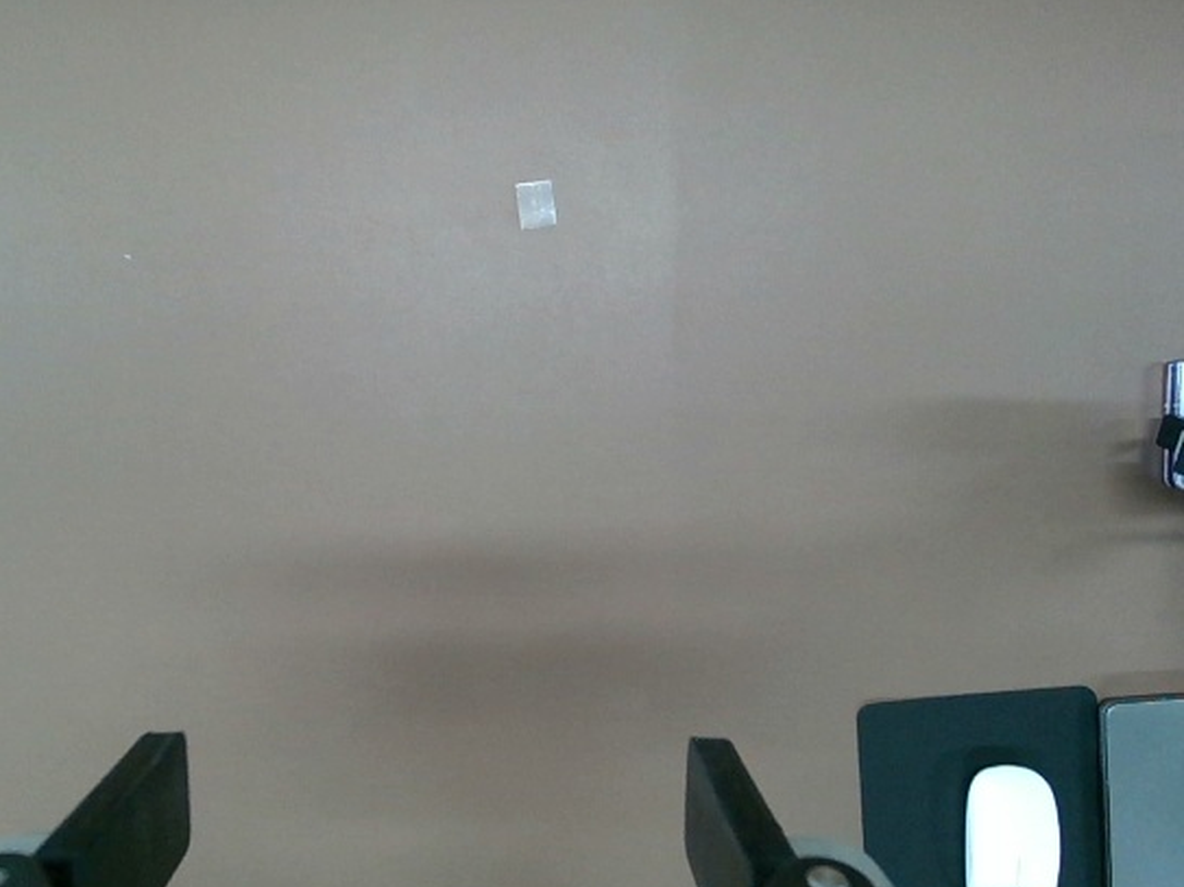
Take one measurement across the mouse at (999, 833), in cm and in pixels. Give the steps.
True size ≈ 6.0 cm
Edges: (964, 833), (1058, 833)
Size in the image = 1058 - 964 = 94 px
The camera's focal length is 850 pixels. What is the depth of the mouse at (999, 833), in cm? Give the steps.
Depth = focal length × true size / size in the image = 850 × 6.0 / 94 = 54.3 cm
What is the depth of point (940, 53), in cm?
53.8
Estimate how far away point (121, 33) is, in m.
0.56
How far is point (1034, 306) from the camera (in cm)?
55.2
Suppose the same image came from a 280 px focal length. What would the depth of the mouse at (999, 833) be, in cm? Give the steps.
Depth = focal length × true size / size in the image = 280 × 6.0 / 94 = 17.9 cm
